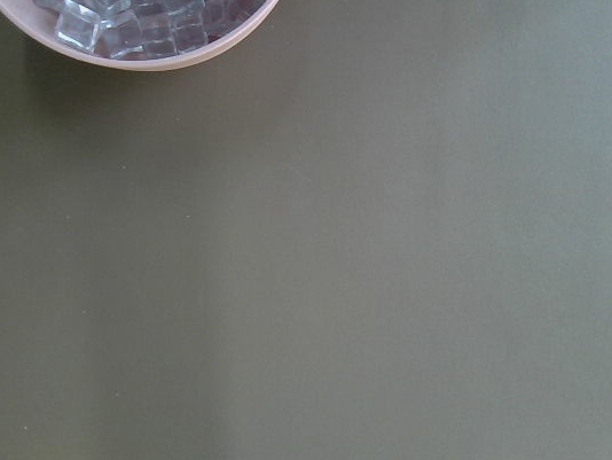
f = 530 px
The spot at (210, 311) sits 387 millimeters from the camera.
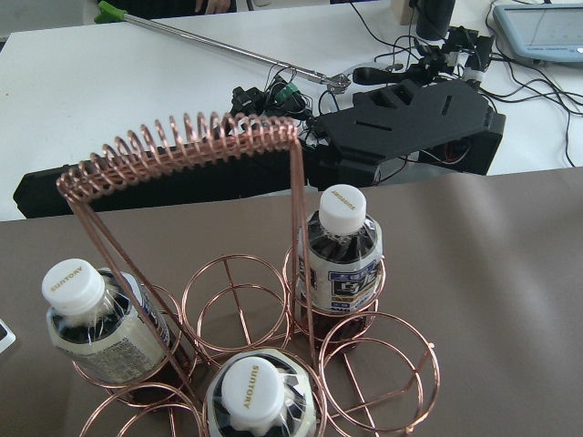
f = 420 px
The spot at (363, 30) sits 986 millimeters from the camera.
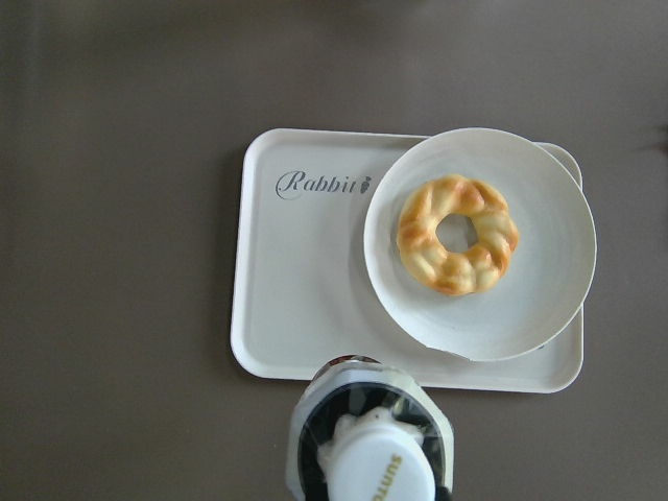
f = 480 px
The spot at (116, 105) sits 454 millimeters from the camera.
